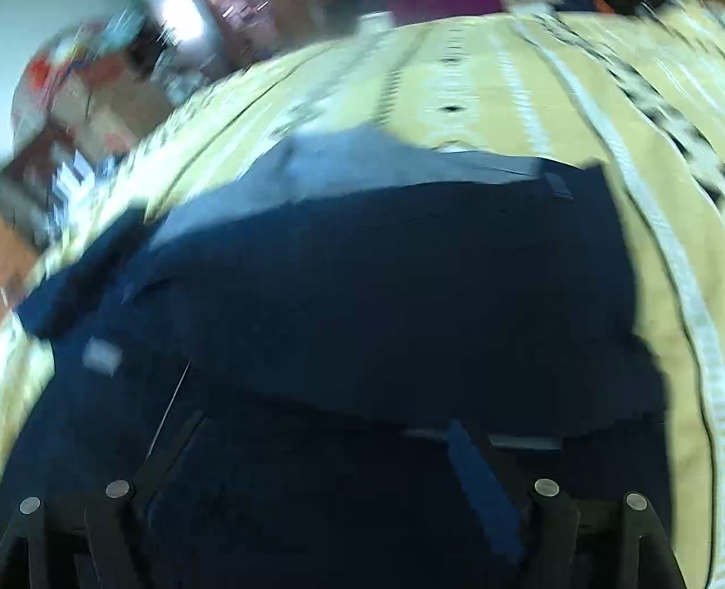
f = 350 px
Input: depth from camera for the spot at (x=295, y=149)
Use a full sentence.
Output: The scene depth at the spot at (x=295, y=149) is 37.5 cm.
Input: I'm checking: the spot at (x=49, y=342) further than 70 cm from the camera?
Output: No
Input: what depth is the spot at (x=127, y=326) at
Use a full sentence.
Output: Along the camera's viewing axis, the spot at (x=127, y=326) is 26.7 cm out.
Input: Which of the spot at (x=408, y=490) and the spot at (x=341, y=105) is the camera farther from? Use a full sentence.
Output: In terms of distance to the camera, between the spot at (x=408, y=490) and the spot at (x=341, y=105) the larger belongs to the spot at (x=341, y=105).
Input: Please compute the straight-line distance between the spot at (x=341, y=105) and the spot at (x=295, y=149). Use a full sentence.
Output: The actual distance between the spot at (x=341, y=105) and the spot at (x=295, y=149) is close to 12.3 cm.
Input: Is the spot at (x=60, y=360) nearer than 10 cm to the camera or not?
Output: No
Input: Depth to the spot at (x=243, y=232), please. Use a full sentence.
Output: Looking through the camera, the spot at (x=243, y=232) is about 29.1 cm away.
